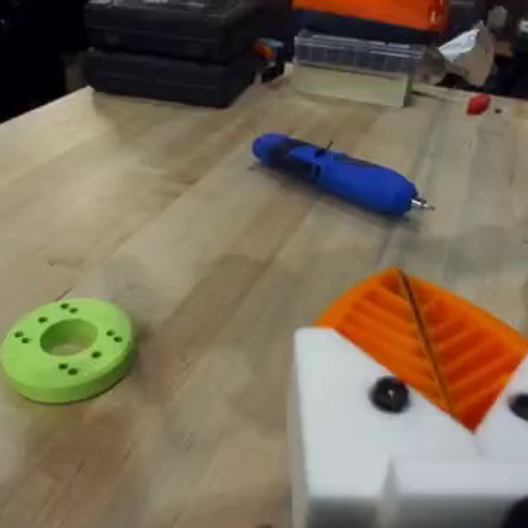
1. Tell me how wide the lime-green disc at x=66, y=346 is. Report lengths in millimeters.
87 millimeters
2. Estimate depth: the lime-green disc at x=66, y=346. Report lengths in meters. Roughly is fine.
0.39 meters
